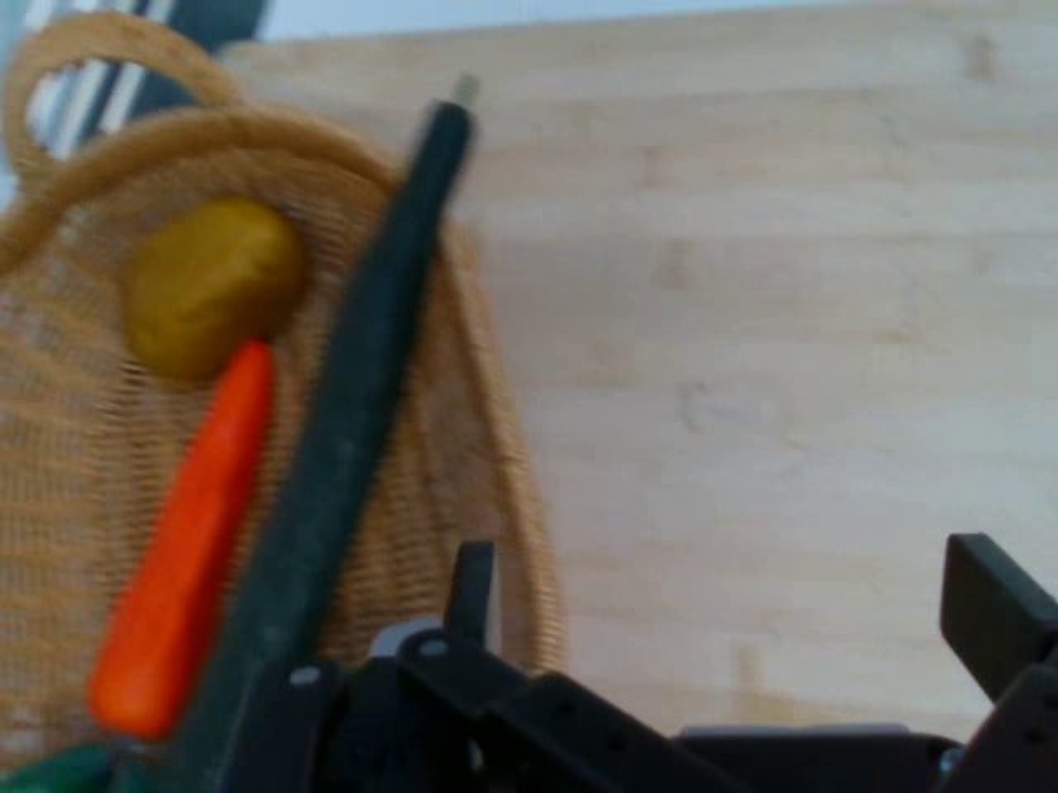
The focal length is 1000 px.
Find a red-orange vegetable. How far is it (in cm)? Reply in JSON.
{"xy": [182, 544], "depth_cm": 41.7}
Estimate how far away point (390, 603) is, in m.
0.424
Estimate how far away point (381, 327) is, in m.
0.374
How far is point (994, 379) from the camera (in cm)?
40.3
